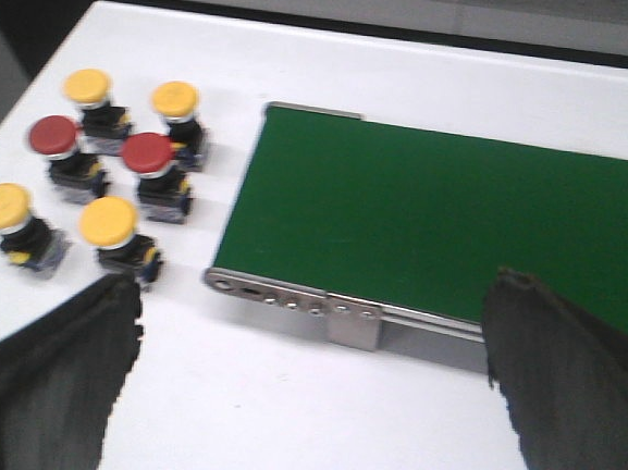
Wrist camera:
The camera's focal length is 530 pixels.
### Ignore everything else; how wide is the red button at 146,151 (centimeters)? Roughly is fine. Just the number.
4

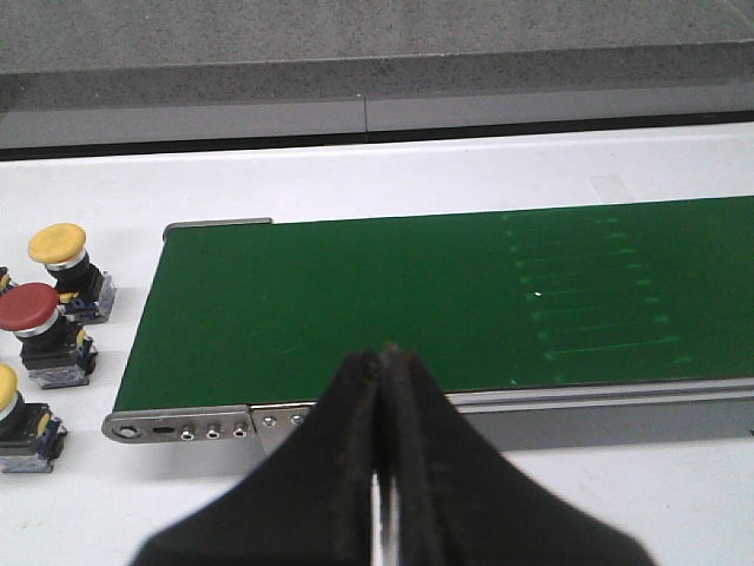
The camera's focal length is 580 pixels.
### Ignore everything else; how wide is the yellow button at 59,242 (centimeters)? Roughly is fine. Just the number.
4

